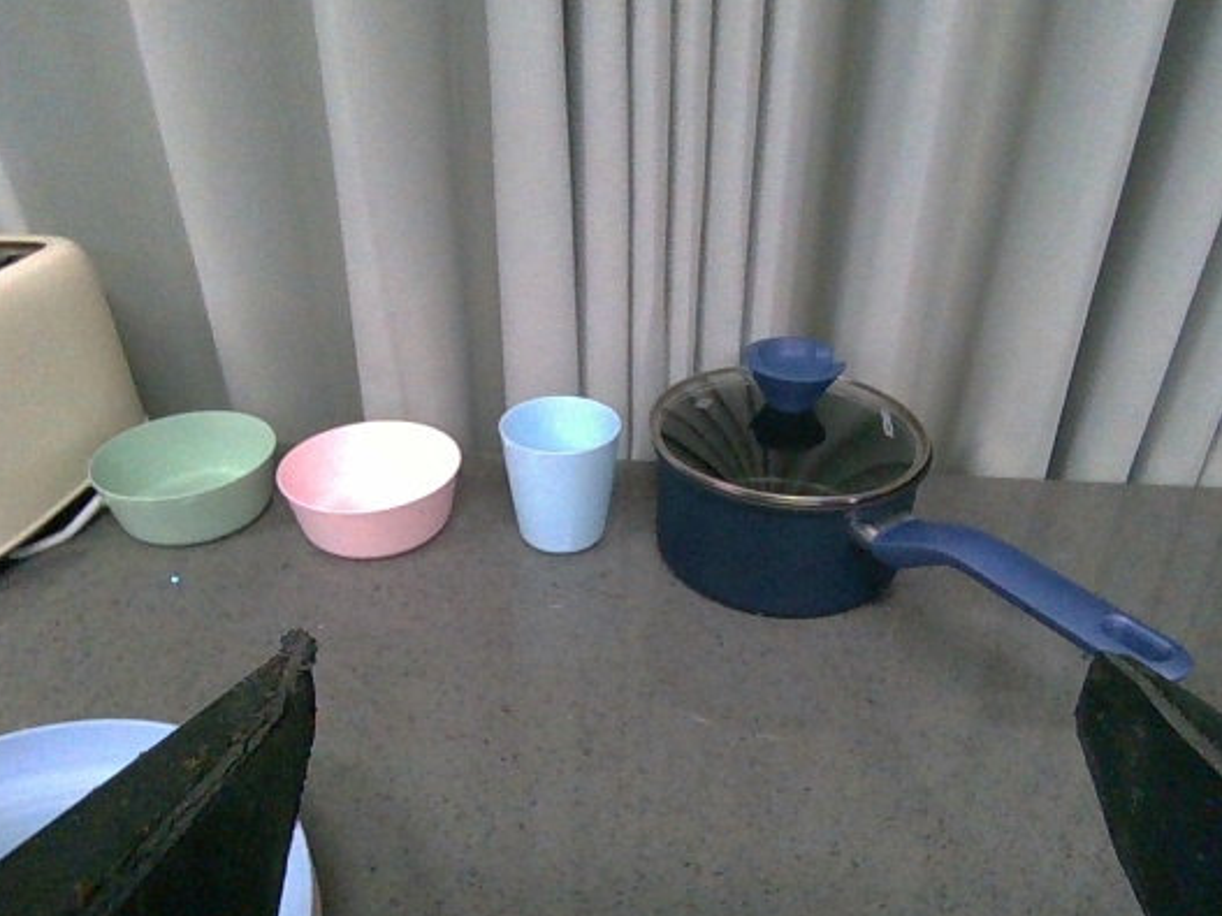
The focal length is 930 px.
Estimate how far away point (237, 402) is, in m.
0.69
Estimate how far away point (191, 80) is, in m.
0.57
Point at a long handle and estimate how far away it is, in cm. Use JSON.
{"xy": [1021, 592], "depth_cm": 40.1}
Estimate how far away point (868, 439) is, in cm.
54.7
